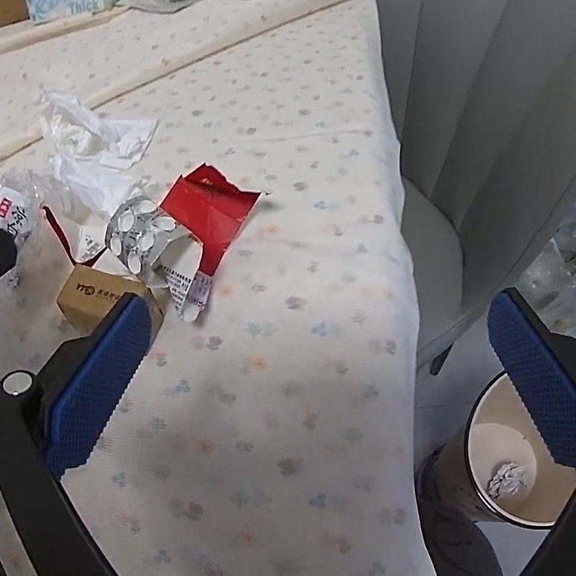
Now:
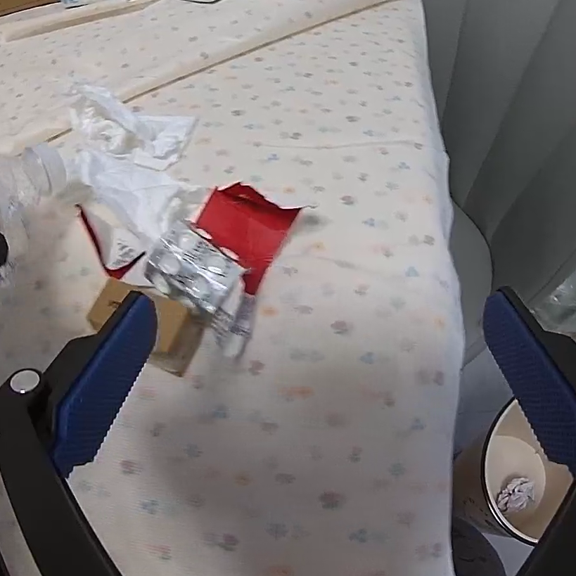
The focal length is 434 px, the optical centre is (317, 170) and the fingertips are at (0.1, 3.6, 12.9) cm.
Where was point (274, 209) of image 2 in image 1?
[233, 195]
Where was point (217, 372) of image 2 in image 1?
[179, 349]
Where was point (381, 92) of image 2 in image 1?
[333, 86]
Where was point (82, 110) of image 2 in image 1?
[51, 118]
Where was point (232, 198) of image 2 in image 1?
[193, 185]
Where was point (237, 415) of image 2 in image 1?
[198, 388]
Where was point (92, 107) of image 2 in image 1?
[60, 113]
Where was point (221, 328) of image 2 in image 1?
[181, 309]
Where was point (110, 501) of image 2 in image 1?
[84, 476]
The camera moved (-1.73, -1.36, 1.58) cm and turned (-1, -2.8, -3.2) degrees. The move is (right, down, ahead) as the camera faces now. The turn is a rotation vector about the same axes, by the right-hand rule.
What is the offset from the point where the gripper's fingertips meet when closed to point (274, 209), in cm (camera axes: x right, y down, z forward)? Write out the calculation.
In image 1: (233, 195)
Lens distortion: small
Corrected for the turn = (233, 195) rotated by (1, 2.8, 3.2) degrees = (254, 183)
Parallax in y = 183 - 209 = -26 px
Pixels from centre = 183 - 170 = 13 px
Depth = (focal length * move down - pixels from centre * move ahead) / parallax = (434 * (-1.36) - 13 * 1.58) / (-26) = (-590.24 - 20.54) / (-26) = -610.78 / (-26) = 23.5 cm
Right of the camera = (x - centre x) * depth / focal length = (274 - 317) * 23.5 / 434 = -2.3 cm
Down from the camera = (y - centre y) * depth / focal length = (209 - 170) * 23.5 / 434 = 2.1 cm
Offset = (right, down, depth) - fingertips = (-2.3, 2.1, 23.5) - (0.1, 3.6, 12.9) = (-2.4, -1.5, 10.6) cm
Would the fingertips close on that exact spot? no
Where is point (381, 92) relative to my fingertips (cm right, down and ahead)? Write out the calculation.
In image 1: (333, 86)
Lens distortion: small
Corrected for the turn = (333, 86) rotated by (1, 2.8, 3.2) degrees = (359, 79)
Parallax in x = 359 - 381 = -22 px
Pixels from centre = 359 - 317 = 42 px
Depth = (focal length * move right - pixels from centre * move ahead) / parallax = (434 * (-1.73) - 42 * 1.58) / (-22) = (-750.82 - 66.36) / (-22) = -817.18 / (-22) = 37.1 cm
Right of the camera ≈ 5.6 cm
Down from the camera ≈ -6.8 cm
Offset = (right, down, depth) - fingertips = (5.6, -6.8, 37.1) - (0.1, 3.6, 12.9) = (5.5, -10.4, 24.2) cm
Would the fingertips close on that exact spot? no
